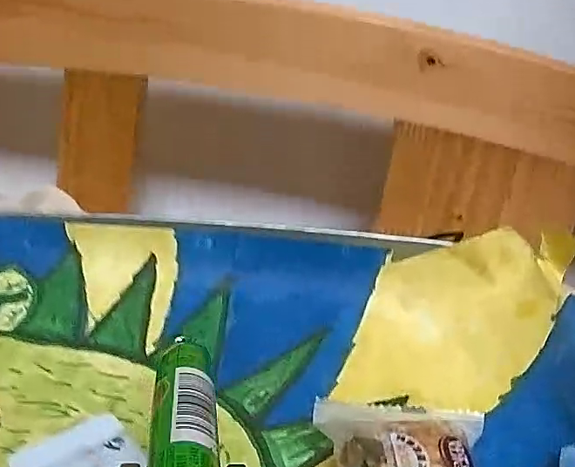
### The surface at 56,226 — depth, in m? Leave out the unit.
0.301

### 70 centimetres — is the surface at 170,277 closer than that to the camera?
Yes

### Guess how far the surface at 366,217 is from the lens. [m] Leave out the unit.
0.391

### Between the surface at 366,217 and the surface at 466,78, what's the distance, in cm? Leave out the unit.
10.4

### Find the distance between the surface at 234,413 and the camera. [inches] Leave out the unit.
9.6

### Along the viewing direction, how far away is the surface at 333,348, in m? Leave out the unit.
0.279

